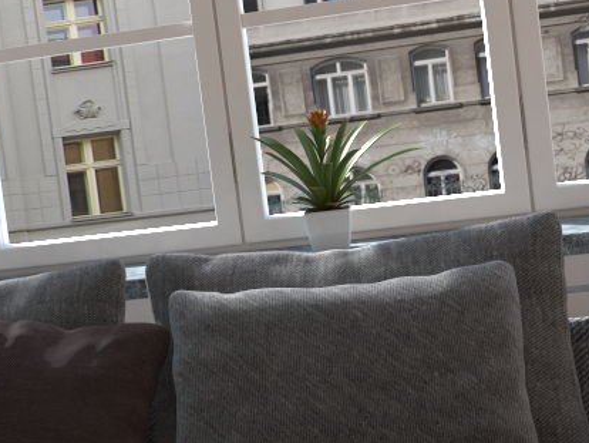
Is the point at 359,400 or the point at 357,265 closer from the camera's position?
the point at 359,400

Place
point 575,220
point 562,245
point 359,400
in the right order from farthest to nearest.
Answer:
point 575,220 > point 562,245 > point 359,400

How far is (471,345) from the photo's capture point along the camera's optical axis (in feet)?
7.49

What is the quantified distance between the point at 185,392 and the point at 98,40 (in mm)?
1122

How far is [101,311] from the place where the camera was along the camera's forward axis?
99.5 inches

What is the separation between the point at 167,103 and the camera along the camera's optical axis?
59277 mm

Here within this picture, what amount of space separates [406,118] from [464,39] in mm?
4329

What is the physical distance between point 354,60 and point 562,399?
56379 millimetres

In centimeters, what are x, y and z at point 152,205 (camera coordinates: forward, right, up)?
(5965, -674, 74)

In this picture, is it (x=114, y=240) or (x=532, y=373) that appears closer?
(x=532, y=373)

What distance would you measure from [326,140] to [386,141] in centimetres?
5538

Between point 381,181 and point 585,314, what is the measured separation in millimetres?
55570

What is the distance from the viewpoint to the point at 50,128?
60.2m

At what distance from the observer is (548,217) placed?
250cm

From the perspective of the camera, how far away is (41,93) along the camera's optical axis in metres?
60.1

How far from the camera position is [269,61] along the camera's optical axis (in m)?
59.2

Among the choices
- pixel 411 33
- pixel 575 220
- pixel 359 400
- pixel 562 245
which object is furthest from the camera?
pixel 411 33

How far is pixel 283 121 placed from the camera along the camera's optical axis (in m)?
59.3

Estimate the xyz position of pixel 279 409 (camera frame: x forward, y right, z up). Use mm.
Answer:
(2268, -28, -336)

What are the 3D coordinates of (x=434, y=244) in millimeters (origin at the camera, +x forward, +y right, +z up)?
(2516, 271, -44)

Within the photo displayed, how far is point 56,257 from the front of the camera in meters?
3.15

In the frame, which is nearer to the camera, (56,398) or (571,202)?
(56,398)

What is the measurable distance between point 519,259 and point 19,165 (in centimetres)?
5970
